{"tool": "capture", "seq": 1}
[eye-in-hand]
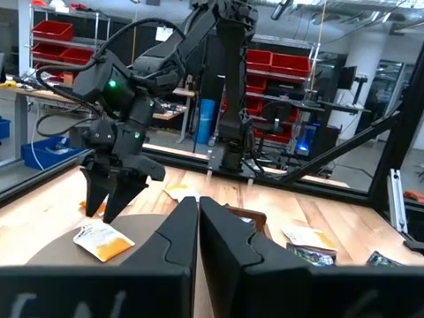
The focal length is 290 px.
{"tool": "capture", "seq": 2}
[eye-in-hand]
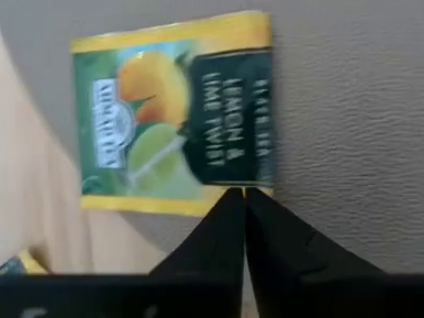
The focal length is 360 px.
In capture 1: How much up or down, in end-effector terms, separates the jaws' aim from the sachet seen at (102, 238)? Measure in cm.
down by 18.9
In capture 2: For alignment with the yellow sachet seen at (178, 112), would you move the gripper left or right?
left
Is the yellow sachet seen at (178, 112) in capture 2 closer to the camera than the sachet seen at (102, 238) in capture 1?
yes
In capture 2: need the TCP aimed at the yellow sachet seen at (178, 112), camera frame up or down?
up
